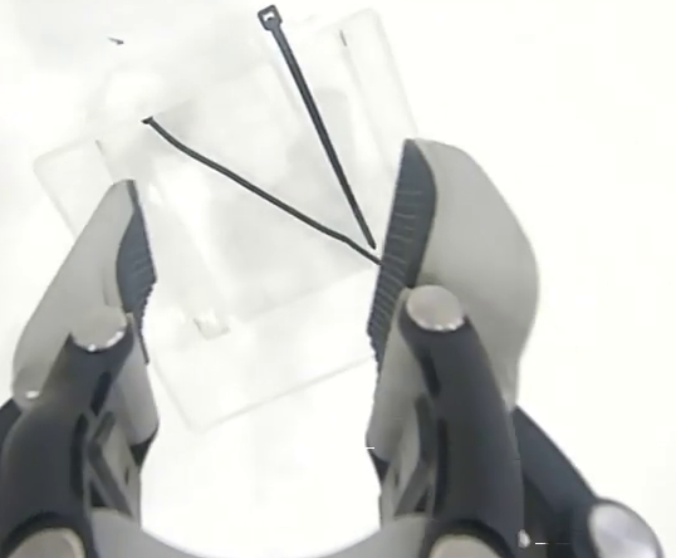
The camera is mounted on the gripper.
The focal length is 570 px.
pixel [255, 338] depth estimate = 21 cm
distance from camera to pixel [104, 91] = 16 cm
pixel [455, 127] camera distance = 19 cm
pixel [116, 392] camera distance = 8 cm
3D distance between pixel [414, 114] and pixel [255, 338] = 10 cm
